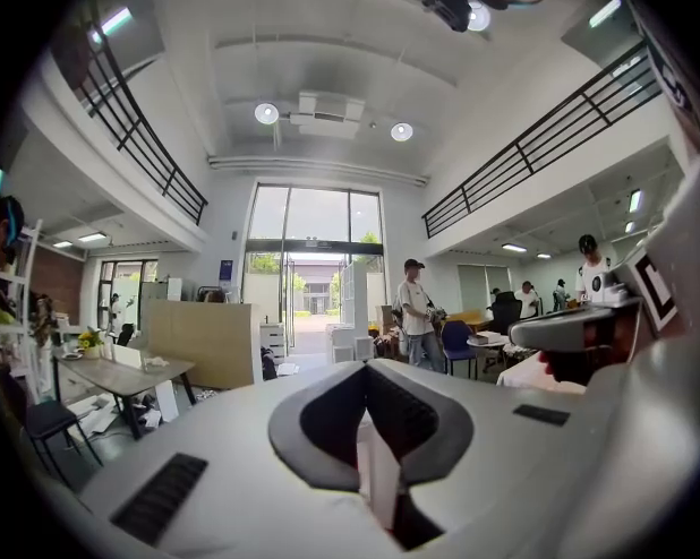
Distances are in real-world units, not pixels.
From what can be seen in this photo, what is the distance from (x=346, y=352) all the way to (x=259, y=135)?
5.26 metres

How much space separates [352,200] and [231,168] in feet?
10.52

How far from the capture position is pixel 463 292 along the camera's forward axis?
4.48 m

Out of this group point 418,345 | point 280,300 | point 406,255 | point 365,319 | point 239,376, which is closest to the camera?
point 239,376

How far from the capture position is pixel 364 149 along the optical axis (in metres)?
4.02

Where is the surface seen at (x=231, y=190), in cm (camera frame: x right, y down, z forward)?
(-285.8, -212.6, 337.1)

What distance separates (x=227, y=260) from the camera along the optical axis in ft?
10.56

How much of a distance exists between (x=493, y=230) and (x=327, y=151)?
428.0cm

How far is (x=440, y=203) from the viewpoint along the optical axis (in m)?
3.87

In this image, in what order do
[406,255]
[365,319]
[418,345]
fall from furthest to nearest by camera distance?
1. [406,255]
2. [365,319]
3. [418,345]

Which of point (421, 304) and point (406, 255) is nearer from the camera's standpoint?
point (421, 304)

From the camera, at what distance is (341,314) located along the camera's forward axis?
4045mm

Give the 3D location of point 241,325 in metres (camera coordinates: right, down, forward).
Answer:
(-0.851, 0.362, 1.200)

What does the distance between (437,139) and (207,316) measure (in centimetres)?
587.1

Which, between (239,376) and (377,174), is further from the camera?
(377,174)

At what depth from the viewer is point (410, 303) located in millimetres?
2392

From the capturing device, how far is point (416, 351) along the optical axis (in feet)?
7.38

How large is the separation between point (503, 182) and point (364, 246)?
133.48 inches

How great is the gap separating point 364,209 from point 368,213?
156mm

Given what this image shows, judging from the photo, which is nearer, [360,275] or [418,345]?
[418,345]

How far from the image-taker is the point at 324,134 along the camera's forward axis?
10.406ft

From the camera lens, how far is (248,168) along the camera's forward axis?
10.814 ft

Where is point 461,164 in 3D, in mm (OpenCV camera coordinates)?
(2623, -2731, 3120)
